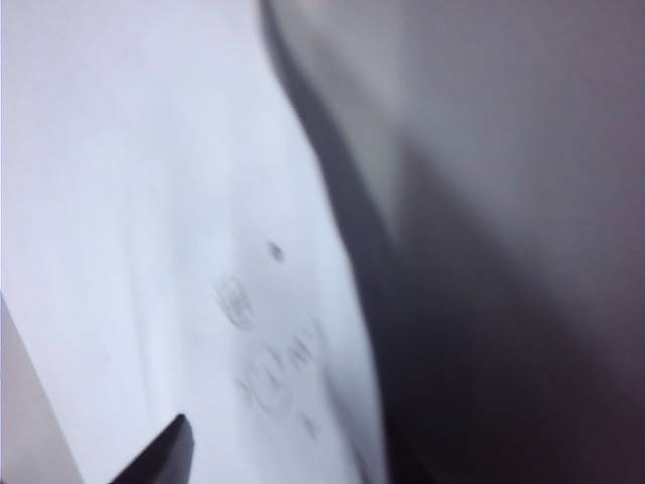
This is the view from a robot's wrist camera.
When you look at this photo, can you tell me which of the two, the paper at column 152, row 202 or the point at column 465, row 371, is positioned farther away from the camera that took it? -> The paper at column 152, row 202 is more distant.
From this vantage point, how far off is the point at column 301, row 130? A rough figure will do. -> Approximately 10 cm.
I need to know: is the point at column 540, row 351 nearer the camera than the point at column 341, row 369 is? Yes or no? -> yes
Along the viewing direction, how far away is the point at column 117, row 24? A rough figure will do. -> 13 cm from the camera.
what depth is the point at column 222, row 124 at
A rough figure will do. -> Somewhere near 11 cm.
